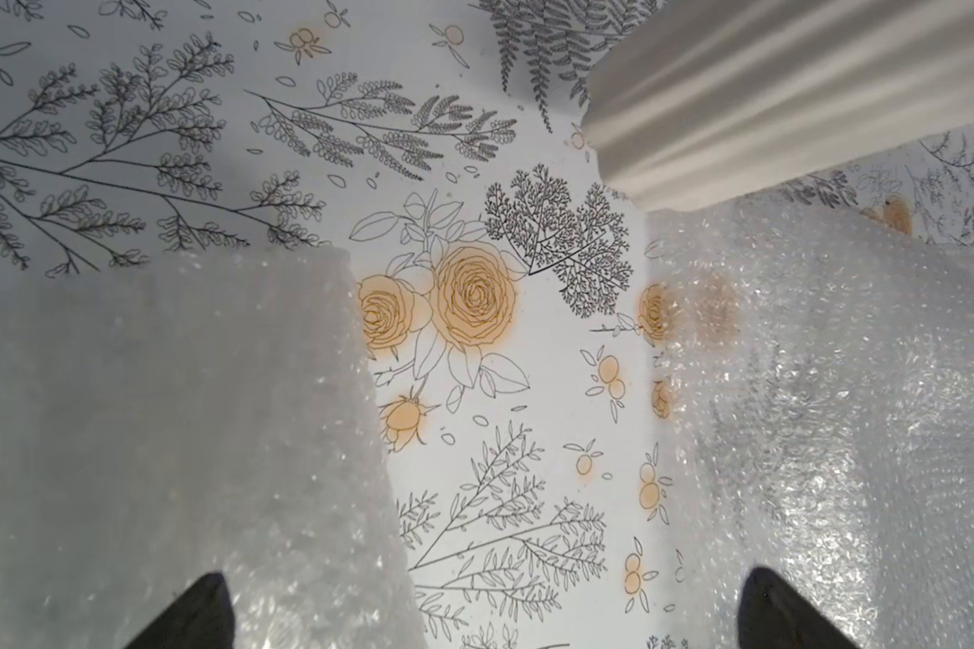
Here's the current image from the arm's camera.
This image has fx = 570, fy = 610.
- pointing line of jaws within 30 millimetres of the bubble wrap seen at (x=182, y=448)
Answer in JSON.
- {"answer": false}
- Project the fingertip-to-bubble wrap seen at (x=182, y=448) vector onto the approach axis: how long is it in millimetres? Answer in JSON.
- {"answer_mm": 24}
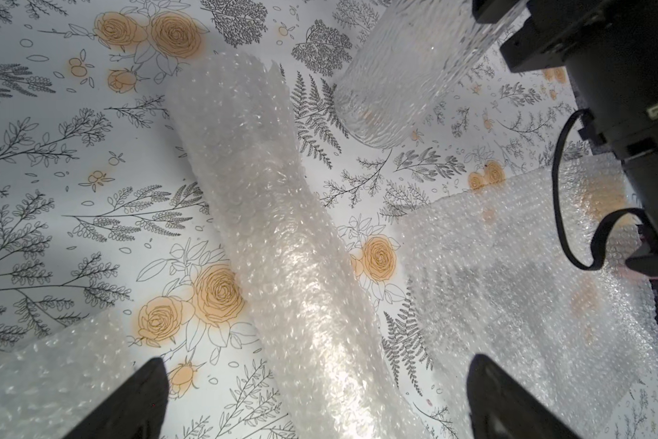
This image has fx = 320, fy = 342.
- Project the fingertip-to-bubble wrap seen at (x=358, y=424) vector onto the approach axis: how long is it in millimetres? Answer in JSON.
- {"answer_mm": 49}
